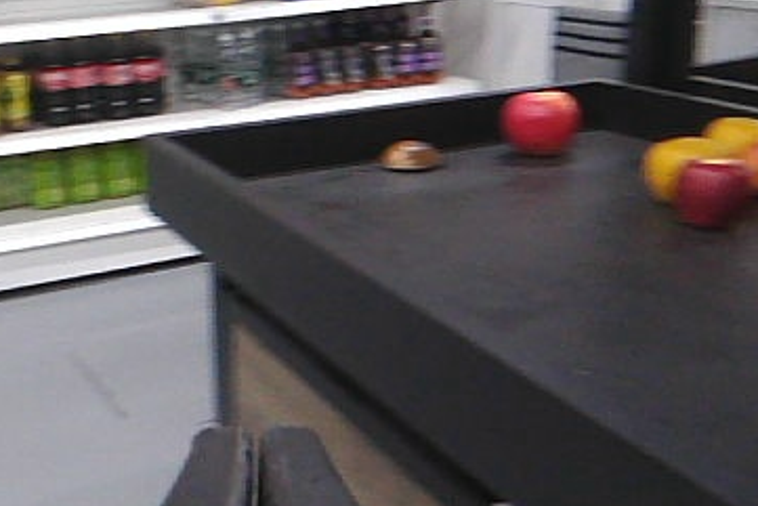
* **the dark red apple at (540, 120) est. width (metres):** 0.10
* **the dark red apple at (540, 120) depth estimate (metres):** 1.36
